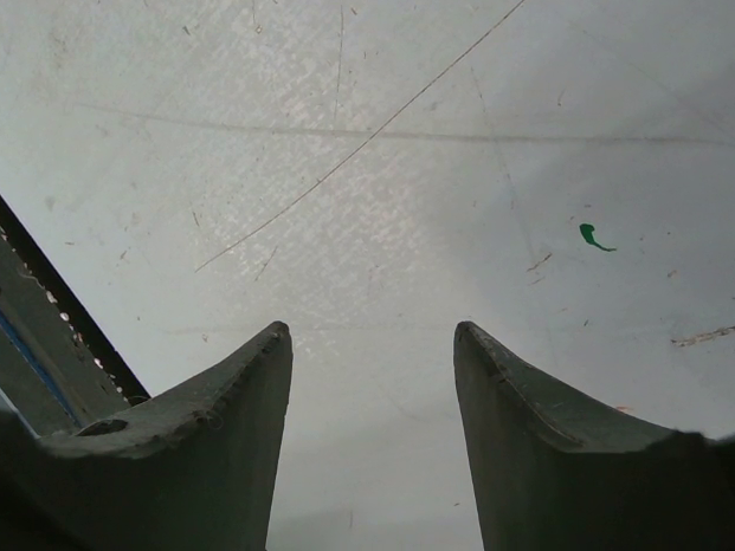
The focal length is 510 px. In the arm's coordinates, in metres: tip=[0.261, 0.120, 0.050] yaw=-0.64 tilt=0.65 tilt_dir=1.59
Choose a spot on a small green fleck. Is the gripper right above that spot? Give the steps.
Small green fleck: pixel (586, 227)
Spot straight below the gripper: (423, 275)
Error right in the image ≈ 0.052 m
Error up in the image ≈ 0.025 m
Image right, in the arm's axes = (cos(yaw), sin(yaw)) = (cos(-0.64), sin(-0.64)) = (0.802, -0.597)
Image up, in the arm's axes = (-sin(yaw), cos(yaw)) = (0.597, 0.802)
Move = error right × image right + error up × image up = 0.052 × (0.802, -0.597) + 0.025 × (0.597, 0.802) = (0.057, -0.011) m
Target = tip + move = (0.261, 0.120) + (0.057, -0.011) = (0.318, 0.109) m
Distance to move = √(0.057² + (-0.011)²) = 0.058 m
Lined up (within 0.02 m)? 0.058 ≥ 0.02, so no
